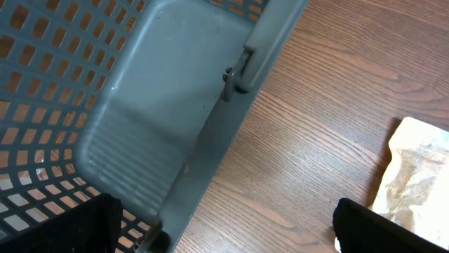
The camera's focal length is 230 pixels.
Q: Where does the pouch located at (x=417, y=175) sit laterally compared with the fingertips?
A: 10.2 in right.
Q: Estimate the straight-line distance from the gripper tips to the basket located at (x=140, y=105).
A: 13.3 in.
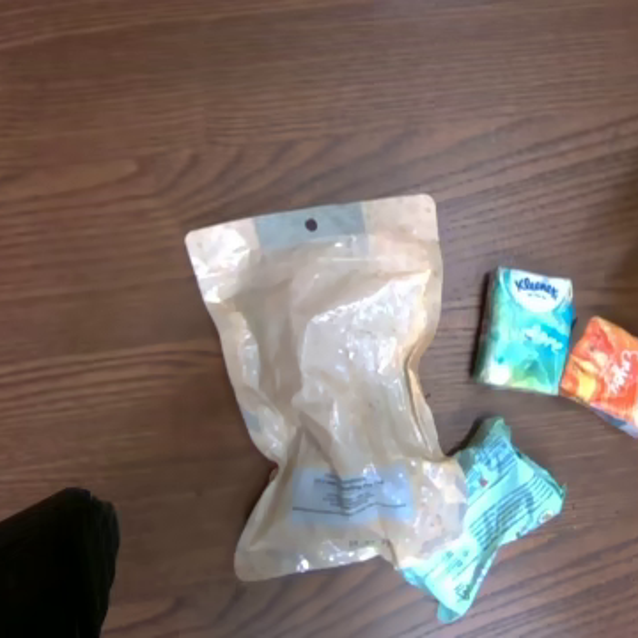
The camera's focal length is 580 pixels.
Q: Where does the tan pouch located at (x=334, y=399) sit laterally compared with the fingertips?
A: 1.0 in left.
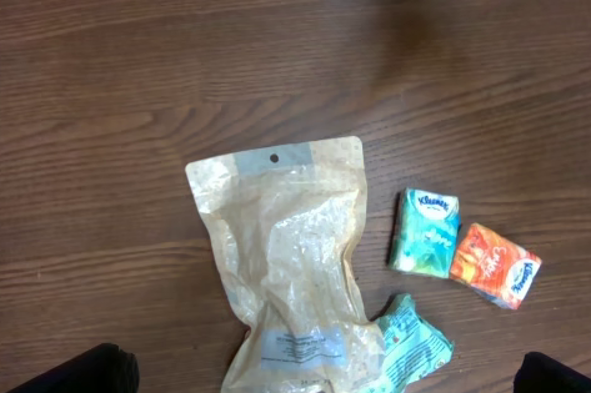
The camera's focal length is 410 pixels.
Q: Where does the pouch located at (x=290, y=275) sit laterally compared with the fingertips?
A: 1.0 in left.
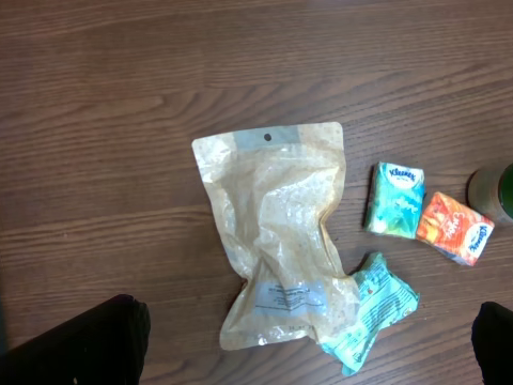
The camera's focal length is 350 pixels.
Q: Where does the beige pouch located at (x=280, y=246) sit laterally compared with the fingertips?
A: 1.0 in left.
